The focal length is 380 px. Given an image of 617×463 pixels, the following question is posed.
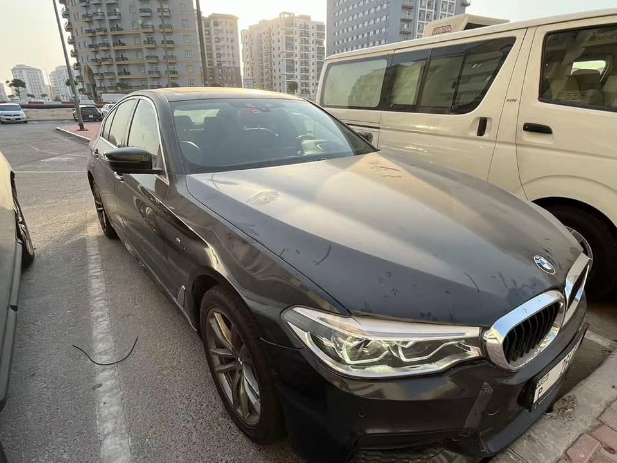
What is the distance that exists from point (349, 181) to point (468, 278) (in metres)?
0.97

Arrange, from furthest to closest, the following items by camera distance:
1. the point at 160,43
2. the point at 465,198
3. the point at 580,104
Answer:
1. the point at 160,43
2. the point at 580,104
3. the point at 465,198

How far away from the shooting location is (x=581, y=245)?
73.3 inches

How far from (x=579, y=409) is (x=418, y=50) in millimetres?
3513

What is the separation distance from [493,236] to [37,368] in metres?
2.67

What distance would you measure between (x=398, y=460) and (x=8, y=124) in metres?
36.1

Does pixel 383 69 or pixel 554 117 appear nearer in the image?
pixel 554 117

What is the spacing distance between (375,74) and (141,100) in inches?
109

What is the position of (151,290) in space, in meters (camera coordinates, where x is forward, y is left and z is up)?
(3.21, 1.34, -0.51)

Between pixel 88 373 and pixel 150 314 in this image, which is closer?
pixel 88 373

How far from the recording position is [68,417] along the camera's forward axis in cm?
196

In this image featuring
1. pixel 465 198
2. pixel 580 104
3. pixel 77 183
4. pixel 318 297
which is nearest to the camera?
pixel 318 297

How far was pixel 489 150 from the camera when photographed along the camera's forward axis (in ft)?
10.9

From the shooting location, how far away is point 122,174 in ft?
9.43

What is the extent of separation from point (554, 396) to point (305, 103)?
8.99 ft

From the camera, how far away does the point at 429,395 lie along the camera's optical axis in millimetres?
1156

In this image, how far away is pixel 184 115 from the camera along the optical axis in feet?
8.22

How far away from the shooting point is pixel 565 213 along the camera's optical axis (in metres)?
2.93

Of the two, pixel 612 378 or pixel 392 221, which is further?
pixel 612 378

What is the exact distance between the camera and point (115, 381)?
2.21 m

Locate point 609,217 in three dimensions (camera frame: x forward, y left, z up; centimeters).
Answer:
(266, -213, 10)

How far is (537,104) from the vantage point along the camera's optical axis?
118 inches

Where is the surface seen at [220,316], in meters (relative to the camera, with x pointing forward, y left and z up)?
(1.74, 0.41, -0.39)
